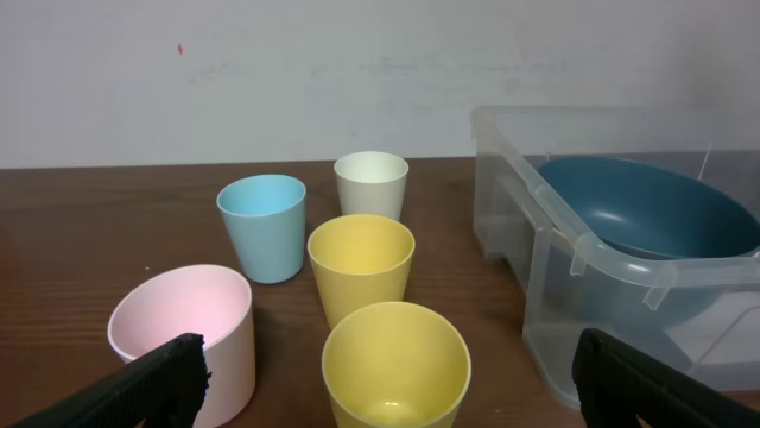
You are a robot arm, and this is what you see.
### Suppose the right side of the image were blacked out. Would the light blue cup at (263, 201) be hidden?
no

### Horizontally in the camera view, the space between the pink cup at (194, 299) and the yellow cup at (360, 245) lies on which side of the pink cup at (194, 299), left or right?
right

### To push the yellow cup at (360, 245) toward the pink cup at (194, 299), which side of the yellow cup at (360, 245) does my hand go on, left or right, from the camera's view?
right

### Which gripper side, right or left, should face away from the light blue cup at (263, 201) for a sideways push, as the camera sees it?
right

